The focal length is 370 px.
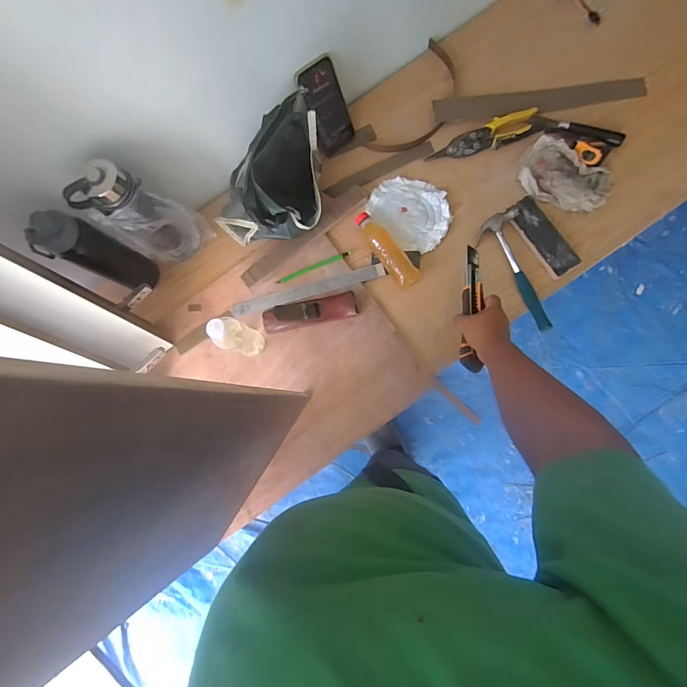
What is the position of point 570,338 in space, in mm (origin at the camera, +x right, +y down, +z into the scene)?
(803, -17, 1307)

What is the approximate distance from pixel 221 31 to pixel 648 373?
5.087 feet

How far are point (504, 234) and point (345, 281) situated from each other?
1.116 ft

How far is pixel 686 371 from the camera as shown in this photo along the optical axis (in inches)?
49.22

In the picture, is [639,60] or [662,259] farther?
[662,259]

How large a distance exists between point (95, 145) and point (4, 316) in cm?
31.7

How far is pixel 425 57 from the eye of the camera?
0.825m

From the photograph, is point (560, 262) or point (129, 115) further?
point (560, 262)

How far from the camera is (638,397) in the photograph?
124.4 cm

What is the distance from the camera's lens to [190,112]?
26.73 inches

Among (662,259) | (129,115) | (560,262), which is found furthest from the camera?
(662,259)

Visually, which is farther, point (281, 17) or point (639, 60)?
point (639, 60)

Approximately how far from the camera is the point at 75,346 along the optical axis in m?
0.595

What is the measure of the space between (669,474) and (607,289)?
64.1cm

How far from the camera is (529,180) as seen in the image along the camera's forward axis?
0.763 meters

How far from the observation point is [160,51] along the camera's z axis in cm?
60.4

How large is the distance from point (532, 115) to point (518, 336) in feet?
2.524

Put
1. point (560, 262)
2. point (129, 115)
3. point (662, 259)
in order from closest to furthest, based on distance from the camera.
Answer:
point (129, 115)
point (560, 262)
point (662, 259)

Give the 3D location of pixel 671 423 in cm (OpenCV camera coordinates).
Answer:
(107.6, 26.1, 121.1)

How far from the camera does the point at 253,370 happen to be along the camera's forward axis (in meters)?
0.768

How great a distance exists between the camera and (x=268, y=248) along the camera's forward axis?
793 mm

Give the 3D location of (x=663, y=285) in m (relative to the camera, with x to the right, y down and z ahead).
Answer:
(1.136, -0.207, 1.311)

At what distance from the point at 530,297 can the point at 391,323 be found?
0.276m
